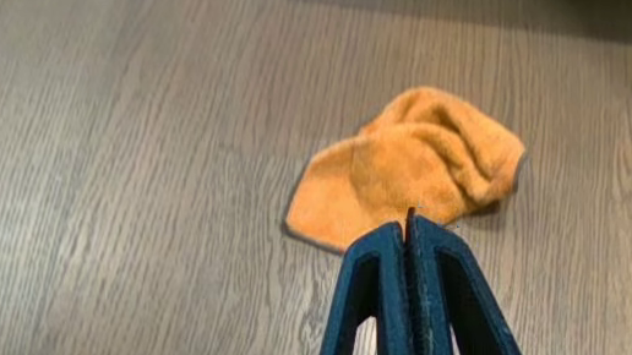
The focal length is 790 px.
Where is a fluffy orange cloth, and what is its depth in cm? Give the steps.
Location: (429, 162)
Edge pixels: (286, 220), (500, 124)
Span in pixels = √((500 − 286)² + (220 − 124)²) = 235 px
Actual span ≈ 21.9 cm
Depth = focal length × actual span ÷ span in pixels = 790 × 21.9 ÷ 235 = 73.6 cm
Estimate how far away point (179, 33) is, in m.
0.808
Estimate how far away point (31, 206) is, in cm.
73.7
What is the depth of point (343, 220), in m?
0.729
